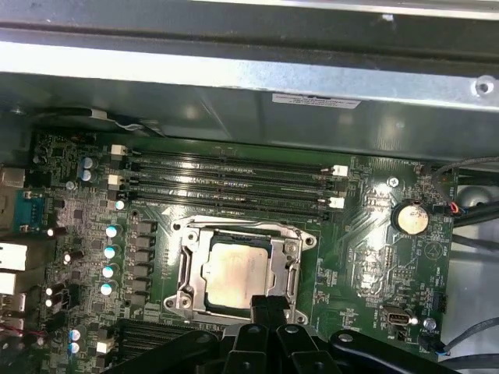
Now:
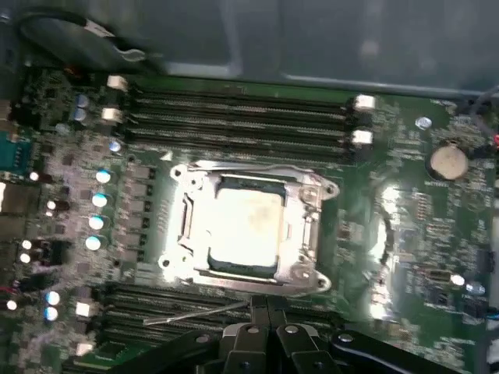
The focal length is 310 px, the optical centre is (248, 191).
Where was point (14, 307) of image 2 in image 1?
[42, 342]
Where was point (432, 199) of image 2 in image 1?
[398, 249]
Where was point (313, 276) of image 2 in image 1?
[294, 315]
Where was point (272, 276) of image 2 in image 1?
hidden
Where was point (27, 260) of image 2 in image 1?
[50, 304]
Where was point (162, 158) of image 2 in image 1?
[162, 213]
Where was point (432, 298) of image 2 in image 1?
[394, 332]
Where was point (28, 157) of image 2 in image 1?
[42, 211]
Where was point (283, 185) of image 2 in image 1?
[268, 239]
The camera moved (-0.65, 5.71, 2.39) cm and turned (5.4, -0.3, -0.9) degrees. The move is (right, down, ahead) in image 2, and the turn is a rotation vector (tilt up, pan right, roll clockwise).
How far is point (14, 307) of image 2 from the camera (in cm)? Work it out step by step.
Same point in image 1: (42, 342)
Lens distortion: small
Corrected for the turn = (42, 342) rotated by (-5.4, 0.3, 0.9) degrees = (31, 376)
Shift in y = 376 - 307 = 69 px
Pixels from centre = 376 - 191 = 185 px
Depth = (focal length * move down - pixels from centre * move ahead) / shift = (310 * 5.71 - 185 * 2.39) / 69 = (1770.1 - 442.15) / 69 = 1327.95 / 69 = 19.2 cm
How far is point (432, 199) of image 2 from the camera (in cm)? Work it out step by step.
Same point in image 1: (398, 249)
Lens distortion: small
Corrected for the turn = (398, 249) rotated by (-5.4, 0.3, 0.9) degrees = (402, 283)
Shift in y = 283 - 199 = 84 px
Pixels from centre = 283 - 191 = 92 px
Depth = (focal length * move down - pixels from centre * move ahead) / shift = (310 * 5.71 - 92 * 2.39) / 84 = (1770.1 - 219.88) / 84 = 1550.22 / 84 = 18.5 cm
